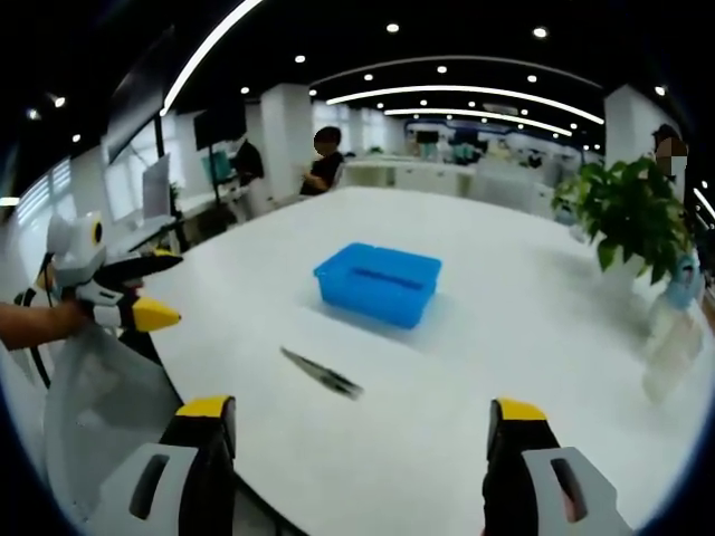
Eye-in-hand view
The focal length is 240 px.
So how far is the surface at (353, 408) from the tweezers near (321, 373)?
The real-world distance between the surface at (353, 408) and the tweezers near (321, 373) is approximately 6.0 cm.
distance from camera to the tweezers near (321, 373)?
The tweezers near (321, 373) sits 26.1 cm from the camera.
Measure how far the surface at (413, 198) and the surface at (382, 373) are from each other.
The segment joining the surface at (413, 198) and the surface at (382, 373) has a length of 88.2 cm.
